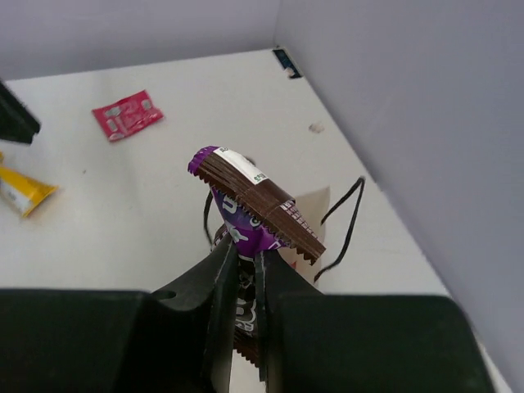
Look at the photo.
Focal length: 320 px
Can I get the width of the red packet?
10.4 centimetres
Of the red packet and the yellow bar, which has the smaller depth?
the yellow bar
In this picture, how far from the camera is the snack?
12.0 centimetres
